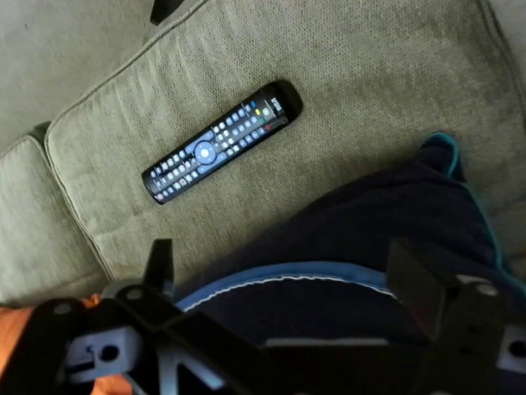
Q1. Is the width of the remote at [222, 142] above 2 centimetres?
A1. Yes

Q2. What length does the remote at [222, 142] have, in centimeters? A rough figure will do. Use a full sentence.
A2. The actual length of the remote at [222, 142] is close to 21 centimetres.

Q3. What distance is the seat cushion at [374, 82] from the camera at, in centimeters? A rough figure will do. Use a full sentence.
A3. Measured from the camera, the seat cushion at [374, 82] is 38 centimetres away.

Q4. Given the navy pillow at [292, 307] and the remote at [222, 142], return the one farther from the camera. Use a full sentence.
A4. Comparing how far the navy pillow at [292, 307] and the remote at [222, 142] are from the camera, the farther is the remote.

